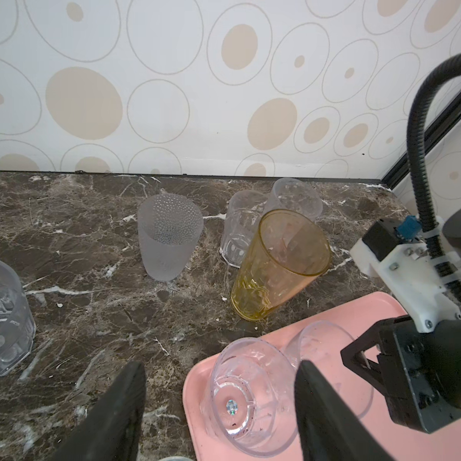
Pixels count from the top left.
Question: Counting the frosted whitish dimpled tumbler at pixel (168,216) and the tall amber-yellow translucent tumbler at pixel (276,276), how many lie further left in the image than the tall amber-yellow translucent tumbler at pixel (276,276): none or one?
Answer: one

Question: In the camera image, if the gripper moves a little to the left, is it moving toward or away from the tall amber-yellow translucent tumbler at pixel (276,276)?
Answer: away from

